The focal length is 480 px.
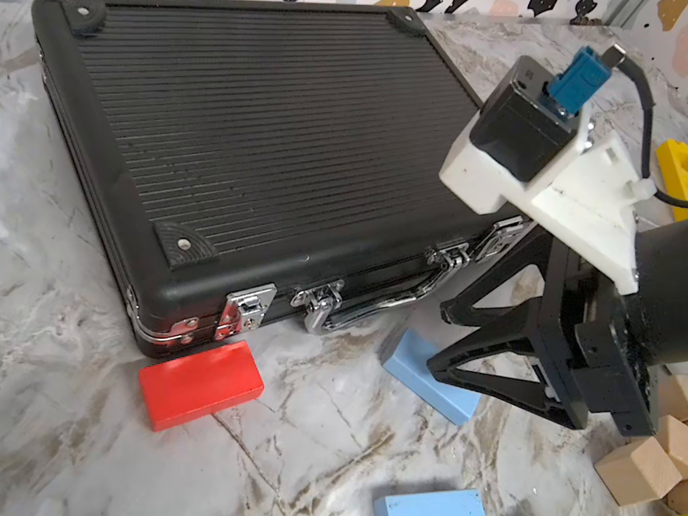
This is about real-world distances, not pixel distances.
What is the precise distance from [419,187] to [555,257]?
3.99 inches

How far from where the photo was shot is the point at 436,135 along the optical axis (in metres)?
0.356

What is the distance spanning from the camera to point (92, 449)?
0.695ft

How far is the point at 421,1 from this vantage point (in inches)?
24.83

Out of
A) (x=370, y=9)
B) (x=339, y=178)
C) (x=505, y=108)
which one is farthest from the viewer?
(x=370, y=9)

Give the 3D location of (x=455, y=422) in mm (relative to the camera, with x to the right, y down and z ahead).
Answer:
(70, 99, 301)

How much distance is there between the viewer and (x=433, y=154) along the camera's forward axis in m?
0.342

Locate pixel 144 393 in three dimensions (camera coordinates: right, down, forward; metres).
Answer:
(-0.100, 0.064, 0.225)

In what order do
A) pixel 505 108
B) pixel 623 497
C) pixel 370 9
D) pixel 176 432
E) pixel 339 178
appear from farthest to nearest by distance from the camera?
pixel 370 9
pixel 623 497
pixel 339 178
pixel 176 432
pixel 505 108

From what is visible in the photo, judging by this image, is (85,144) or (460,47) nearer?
(85,144)

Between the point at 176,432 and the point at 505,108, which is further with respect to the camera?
the point at 176,432

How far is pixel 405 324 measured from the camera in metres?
0.334

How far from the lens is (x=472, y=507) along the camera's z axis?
0.846 feet

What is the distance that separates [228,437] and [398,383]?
0.379 ft

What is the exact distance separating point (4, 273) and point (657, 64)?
2.978 ft

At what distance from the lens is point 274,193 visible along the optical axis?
0.265 m

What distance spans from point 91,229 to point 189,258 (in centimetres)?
10.5

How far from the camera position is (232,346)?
25.6 centimetres

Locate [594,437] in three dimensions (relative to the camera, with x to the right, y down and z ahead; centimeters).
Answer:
(17.5, 12.0, 34.2)

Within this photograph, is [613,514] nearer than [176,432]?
No

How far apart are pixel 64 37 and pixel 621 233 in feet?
0.962

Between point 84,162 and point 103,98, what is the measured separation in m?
0.034

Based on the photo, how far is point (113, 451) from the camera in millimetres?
215
